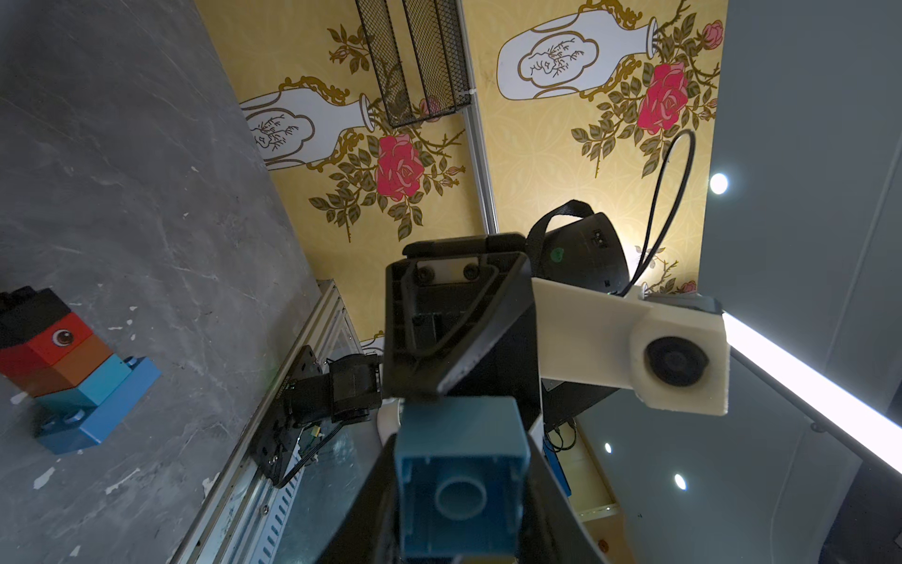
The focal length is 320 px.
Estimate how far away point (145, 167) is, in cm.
33.7
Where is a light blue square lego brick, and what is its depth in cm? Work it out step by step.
Pixel: (462, 447)
Edge pixels: (398, 479), (525, 473)
Size in the image = √((525 − 398)² + (479 − 473)²) = 127 px
Actual size ≈ 2.9 cm
Depth = focal length × actual size ÷ size in the image = 320 × 2.9 ÷ 127 = 7.3 cm
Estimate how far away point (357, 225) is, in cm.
71.8
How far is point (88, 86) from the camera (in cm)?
29.7
